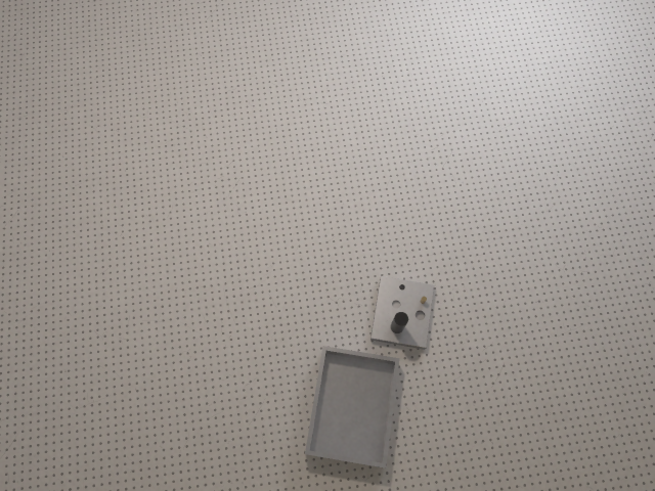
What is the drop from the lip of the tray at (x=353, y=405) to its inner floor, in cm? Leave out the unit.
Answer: 2.4
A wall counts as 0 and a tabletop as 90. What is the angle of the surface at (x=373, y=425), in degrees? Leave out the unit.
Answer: 90
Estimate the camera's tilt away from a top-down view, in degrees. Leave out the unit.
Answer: 19
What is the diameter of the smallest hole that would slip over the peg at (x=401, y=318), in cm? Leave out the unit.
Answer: 1.9
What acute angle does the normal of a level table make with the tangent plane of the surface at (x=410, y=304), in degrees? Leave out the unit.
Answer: 90
